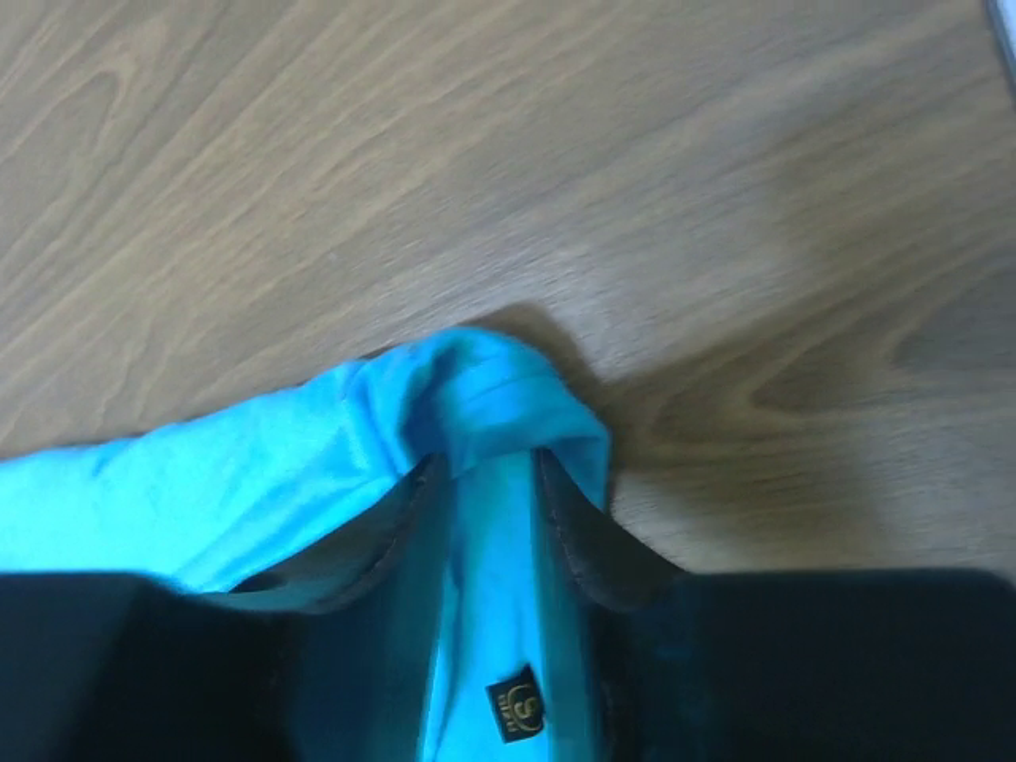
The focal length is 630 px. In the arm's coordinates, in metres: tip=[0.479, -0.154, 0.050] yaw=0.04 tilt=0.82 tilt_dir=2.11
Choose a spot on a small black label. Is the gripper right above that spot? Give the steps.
Small black label: at (515, 704)
Spot straight below the gripper: (502, 459)
Offset right in the picture: about -0.002 m
Offset up in the picture: about -0.074 m
Picture right, in the arm's axes = (cos(yaw), sin(yaw)) = (cos(0.04), sin(0.04)) = (0.999, 0.040)
Picture up, in the arm's axes = (-sin(yaw), cos(yaw)) = (-0.040, 0.999)
Move = offset right * picture right + offset up * picture up = -0.002 * (0.999, 0.040) + (-0.074) * (-0.040, 0.999) = (0.001, -0.074) m
Goal = tip + move = (0.479, -0.154) + (0.001, -0.074) = (0.480, -0.228) m
Distance to move = sqrt(0.001^2 + (-0.074)^2) = 0.074 m
Lined up (within 0.02 m)? 0.074 >= 0.02, so no
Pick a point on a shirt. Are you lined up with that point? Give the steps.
Shirt: at (240, 475)
Spot straight below the gripper: (502, 459)
Offset right in the picture: about -0.092 m
Offset up in the picture: about -0.015 m
Picture right, in the arm's axes = (cos(yaw), sin(yaw)) = (cos(0.04), sin(0.04)) = (0.999, 0.040)
Picture up, in the arm's axes = (-sin(yaw), cos(yaw)) = (-0.040, 0.999)
Move = offset right * picture right + offset up * picture up = -0.092 * (0.999, 0.040) + (-0.015) * (-0.040, 0.999) = (-0.091, -0.019) m
Goal = tip + move = (0.479, -0.154) + (-0.091, -0.019) = (0.388, -0.173) m
Distance to move = sqrt((-0.091)^2 + (-0.019)^2) = 0.093 m
Lined up (within 0.02 m)? 0.093 >= 0.02, so no
